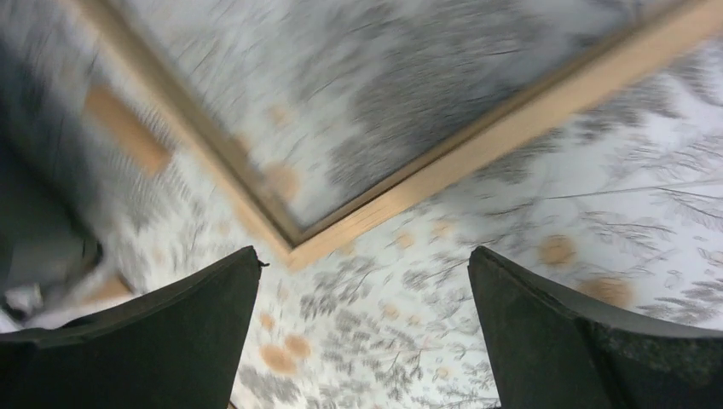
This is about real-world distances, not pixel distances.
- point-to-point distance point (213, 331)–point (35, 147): 40.3 centimeters
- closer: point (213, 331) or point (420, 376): Point (213, 331)
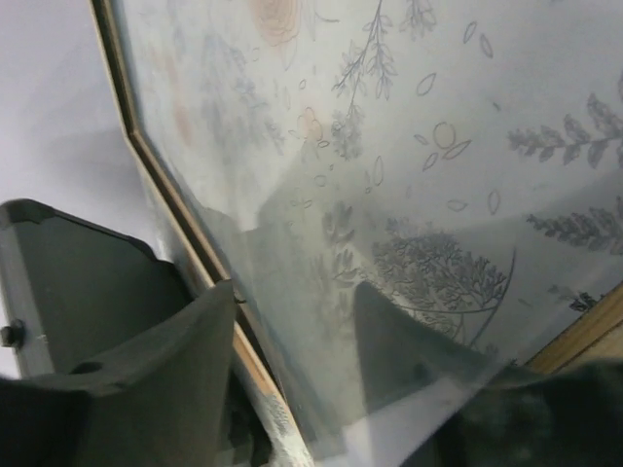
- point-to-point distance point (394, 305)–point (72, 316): 33.2 centimeters
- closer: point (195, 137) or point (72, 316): Point (195, 137)
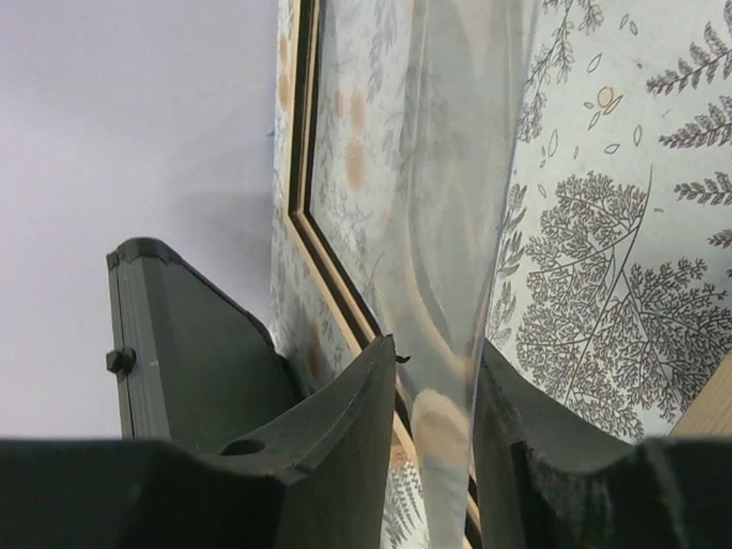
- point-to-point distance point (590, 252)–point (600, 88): 6.2 centimeters
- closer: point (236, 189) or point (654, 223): Point (654, 223)
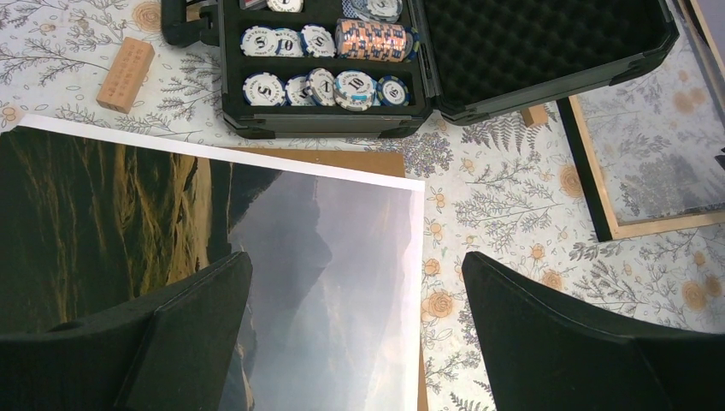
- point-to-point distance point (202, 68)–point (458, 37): 27.8 centimeters
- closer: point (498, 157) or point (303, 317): Point (303, 317)
